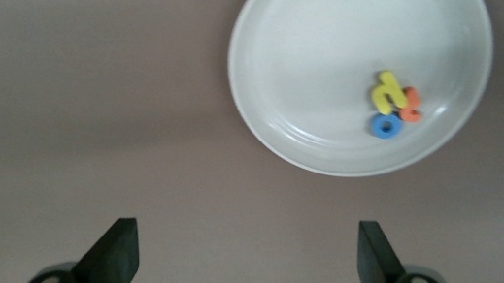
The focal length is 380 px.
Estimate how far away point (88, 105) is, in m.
0.341
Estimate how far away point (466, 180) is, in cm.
35.6
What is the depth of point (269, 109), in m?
0.321
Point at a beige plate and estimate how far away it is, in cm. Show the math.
Pixel: (361, 52)
Opposite edges: (238, 109), (482, 1)
Size in pixels = √((482 - 238)² + (109 - 1)²) = 267 px
Physical size ≈ 19.8 cm
Depth = focal length × physical size / size in pixels = 380 × 19.8 / 267 = 28.2 cm
